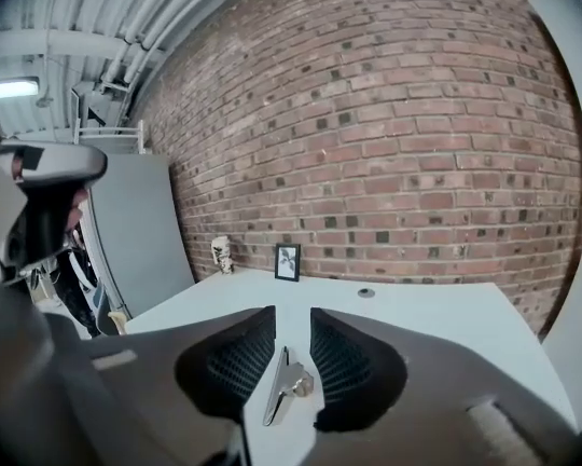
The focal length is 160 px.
In the depth comparison of pixel (430, 310) and pixel (244, 100), the closer one is pixel (430, 310).
The actual distance between pixel (430, 310) and pixel (305, 247) is close to 461 millimeters.
Pixel (305, 247) lies at roughly 630 millimeters from the camera.
The image puts pixel (413, 321) at a depth of 324 millimeters.
In this image, the depth of pixel (357, 232) is roughly 523 millimeters.
Seen from the camera, pixel (309, 95) lies at a depth of 456 millimeters.
